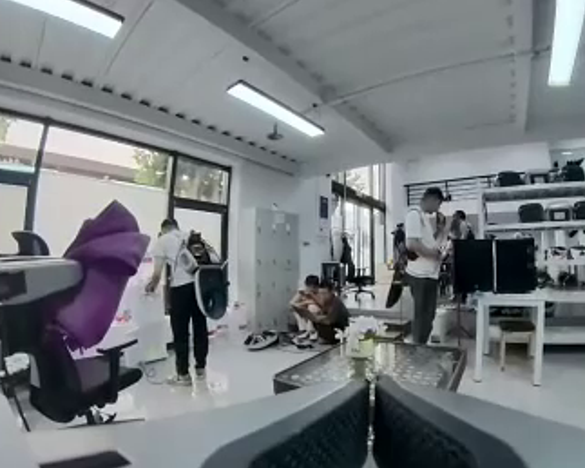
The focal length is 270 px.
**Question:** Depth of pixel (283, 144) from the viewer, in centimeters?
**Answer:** 436.2 cm

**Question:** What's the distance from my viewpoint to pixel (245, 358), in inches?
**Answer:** 118.7 in

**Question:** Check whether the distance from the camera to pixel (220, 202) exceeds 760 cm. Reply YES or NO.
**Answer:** NO

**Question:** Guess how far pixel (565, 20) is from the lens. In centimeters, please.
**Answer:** 86.0 cm

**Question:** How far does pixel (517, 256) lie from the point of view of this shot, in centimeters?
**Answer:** 179.4 cm

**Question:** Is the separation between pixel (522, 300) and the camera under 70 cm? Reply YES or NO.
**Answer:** NO

